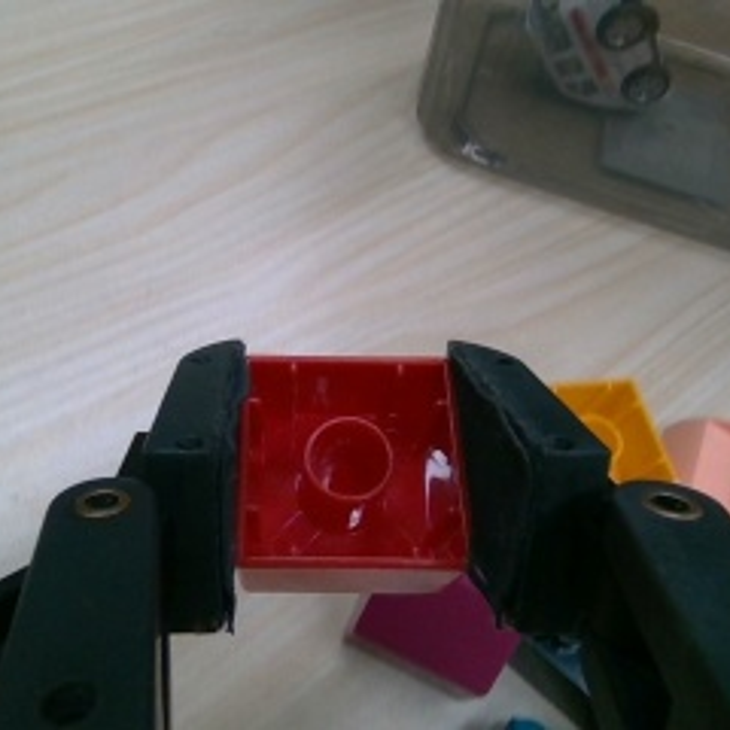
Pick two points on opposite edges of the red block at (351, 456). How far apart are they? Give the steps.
Physical size ≈ 3.6 cm
Opposite edges: (351, 357), (351, 591)
Size in pixels = 591 − 357 = 234 px
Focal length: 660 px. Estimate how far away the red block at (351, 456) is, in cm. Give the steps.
Depth = focal length × physical size ÷ size in pixels = 660 × 3.6 ÷ 234 = 10.2 cm
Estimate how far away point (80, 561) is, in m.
0.06
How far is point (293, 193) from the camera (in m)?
0.23
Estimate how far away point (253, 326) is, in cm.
20.0
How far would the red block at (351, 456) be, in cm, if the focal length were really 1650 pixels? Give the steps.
Depth = focal length × physical size ÷ size in pixels = 1650 × 3.6 ÷ 234 = 25.4 cm
